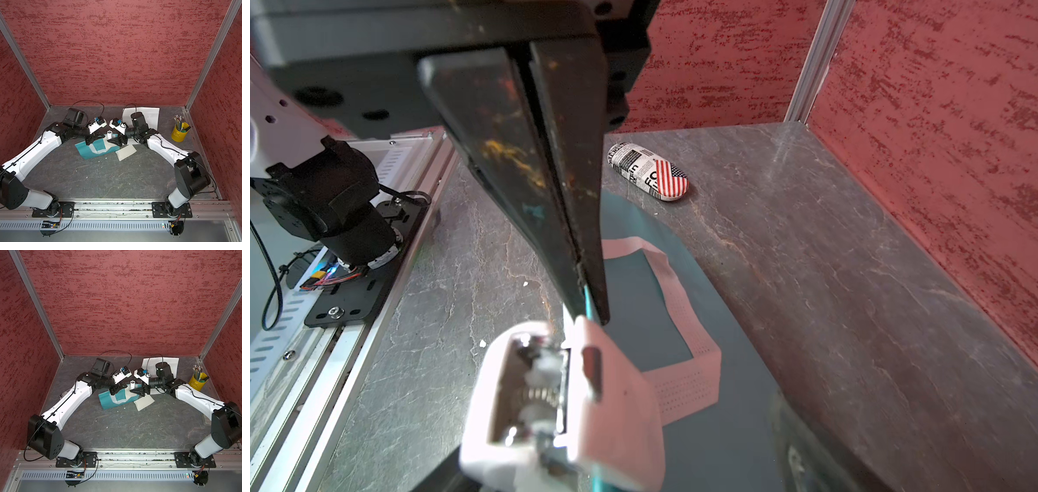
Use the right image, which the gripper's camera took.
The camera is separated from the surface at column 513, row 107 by 7.3 cm.
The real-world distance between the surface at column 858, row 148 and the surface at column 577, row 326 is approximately 66.6 cm.
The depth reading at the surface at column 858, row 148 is 54.7 cm.
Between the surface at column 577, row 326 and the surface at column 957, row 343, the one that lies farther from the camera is the surface at column 957, row 343.
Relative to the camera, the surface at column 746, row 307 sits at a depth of 36.0 cm.
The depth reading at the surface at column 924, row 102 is 42.5 cm.
